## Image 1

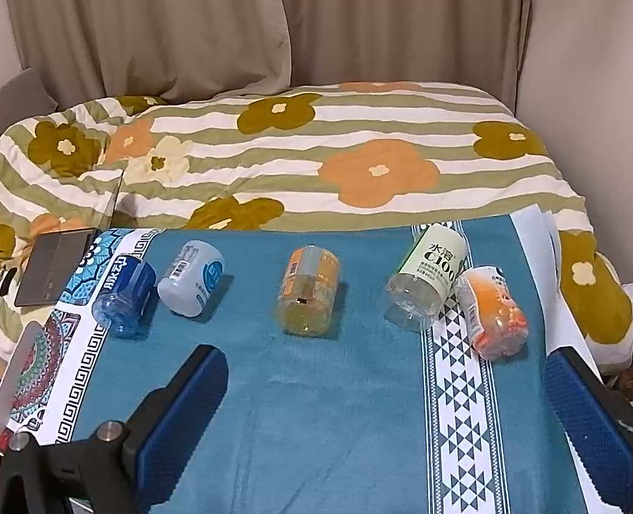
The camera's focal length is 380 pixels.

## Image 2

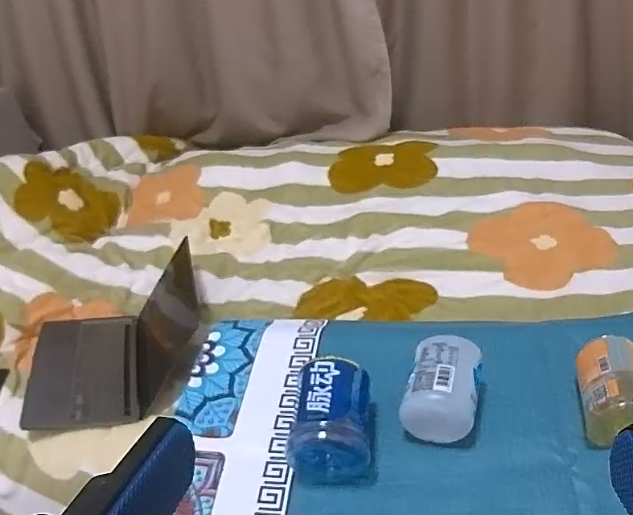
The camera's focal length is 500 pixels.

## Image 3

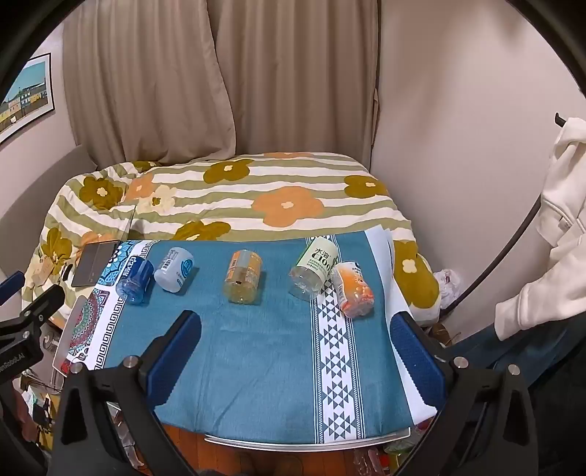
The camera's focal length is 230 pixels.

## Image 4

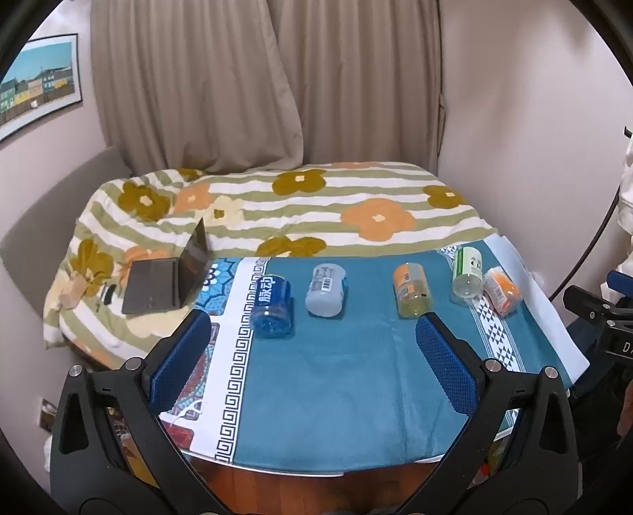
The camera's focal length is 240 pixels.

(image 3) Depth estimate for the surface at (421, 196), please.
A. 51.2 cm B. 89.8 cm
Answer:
B.
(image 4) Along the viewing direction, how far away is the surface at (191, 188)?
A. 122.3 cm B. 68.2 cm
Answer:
A.
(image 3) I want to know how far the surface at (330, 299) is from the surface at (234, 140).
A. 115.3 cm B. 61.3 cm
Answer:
A.
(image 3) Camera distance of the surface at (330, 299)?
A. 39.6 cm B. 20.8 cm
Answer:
A.
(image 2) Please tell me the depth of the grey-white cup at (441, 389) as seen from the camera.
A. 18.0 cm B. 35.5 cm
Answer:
B.
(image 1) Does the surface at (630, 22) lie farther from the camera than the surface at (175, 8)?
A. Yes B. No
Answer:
B.
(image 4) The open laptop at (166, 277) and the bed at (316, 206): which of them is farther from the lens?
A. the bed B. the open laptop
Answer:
A.
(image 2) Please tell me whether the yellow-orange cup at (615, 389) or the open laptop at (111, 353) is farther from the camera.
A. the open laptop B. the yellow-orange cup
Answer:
A.
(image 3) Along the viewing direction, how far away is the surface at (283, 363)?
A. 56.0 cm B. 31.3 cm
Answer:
B.
